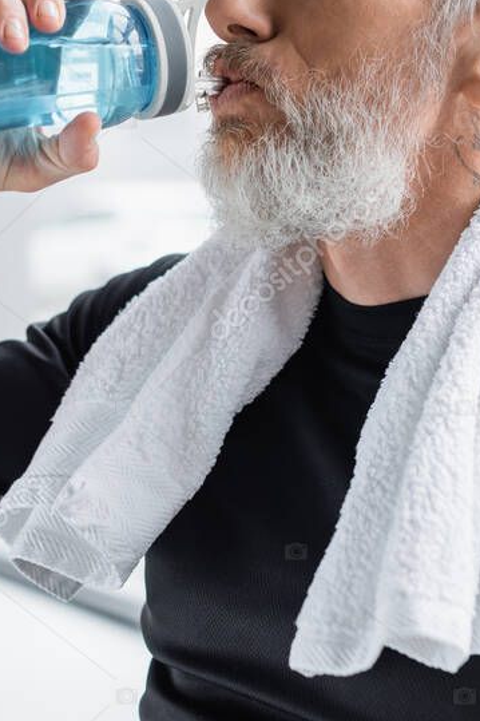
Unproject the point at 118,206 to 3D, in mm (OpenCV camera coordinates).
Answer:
(-193, -244, 2005)

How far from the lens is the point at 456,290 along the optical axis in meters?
0.84

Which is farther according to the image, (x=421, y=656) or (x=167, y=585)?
(x=167, y=585)

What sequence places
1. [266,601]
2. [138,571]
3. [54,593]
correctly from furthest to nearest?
1. [138,571]
2. [54,593]
3. [266,601]

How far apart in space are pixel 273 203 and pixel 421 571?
0.31 m

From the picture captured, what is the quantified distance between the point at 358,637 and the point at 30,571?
36 cm

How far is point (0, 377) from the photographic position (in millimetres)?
1083

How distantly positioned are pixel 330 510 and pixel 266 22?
14.0 inches

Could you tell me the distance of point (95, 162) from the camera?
0.86 meters

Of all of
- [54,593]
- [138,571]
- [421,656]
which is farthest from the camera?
[138,571]

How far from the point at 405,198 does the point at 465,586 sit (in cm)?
32

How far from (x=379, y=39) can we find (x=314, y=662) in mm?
447

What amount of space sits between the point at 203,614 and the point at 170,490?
9 cm

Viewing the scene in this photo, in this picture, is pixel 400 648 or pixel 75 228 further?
pixel 75 228

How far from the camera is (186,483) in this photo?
924 millimetres

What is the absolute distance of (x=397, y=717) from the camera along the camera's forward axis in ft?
2.58

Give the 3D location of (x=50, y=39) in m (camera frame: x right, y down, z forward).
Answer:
(-0.13, -0.22, 0.86)

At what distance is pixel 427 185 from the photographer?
3.07 ft

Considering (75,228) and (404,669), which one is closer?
(404,669)

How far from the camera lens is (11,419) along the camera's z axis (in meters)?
1.08

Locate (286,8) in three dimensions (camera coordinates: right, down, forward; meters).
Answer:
(0.03, -0.26, 0.93)

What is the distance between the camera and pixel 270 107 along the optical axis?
92 centimetres

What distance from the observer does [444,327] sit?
0.83 metres
